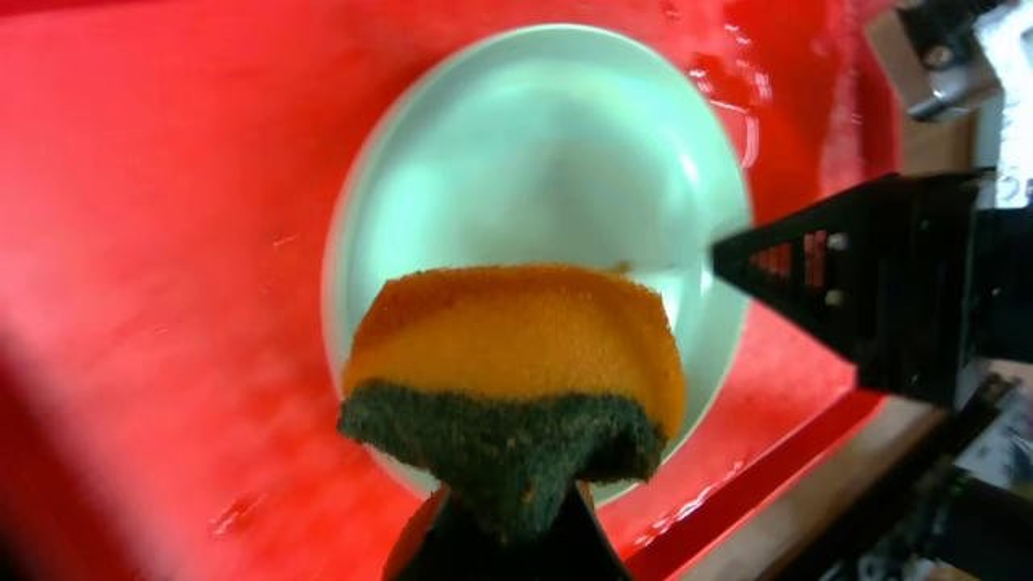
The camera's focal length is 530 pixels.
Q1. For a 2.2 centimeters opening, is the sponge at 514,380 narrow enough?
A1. nope

